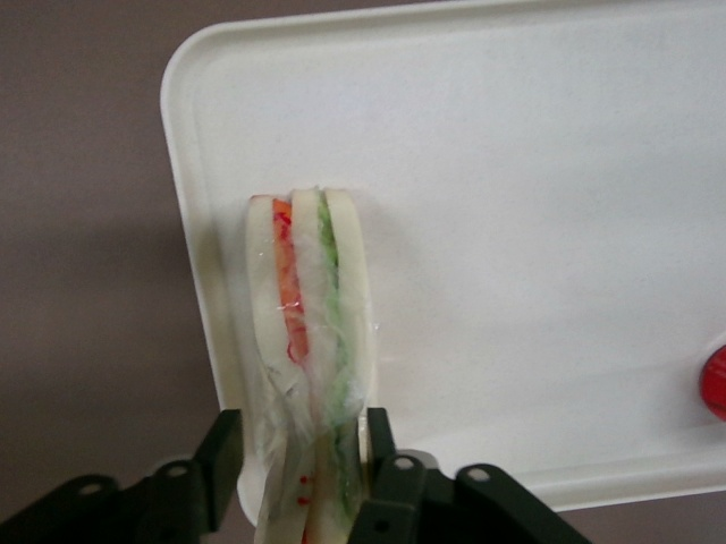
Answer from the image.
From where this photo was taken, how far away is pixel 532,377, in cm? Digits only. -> 24.0
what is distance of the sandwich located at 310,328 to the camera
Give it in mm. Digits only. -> 155
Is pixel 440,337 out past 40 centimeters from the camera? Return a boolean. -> False
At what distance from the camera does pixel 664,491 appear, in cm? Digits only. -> 26.0
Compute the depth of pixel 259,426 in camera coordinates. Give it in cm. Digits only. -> 16.0
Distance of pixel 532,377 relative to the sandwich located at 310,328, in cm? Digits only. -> 14.5
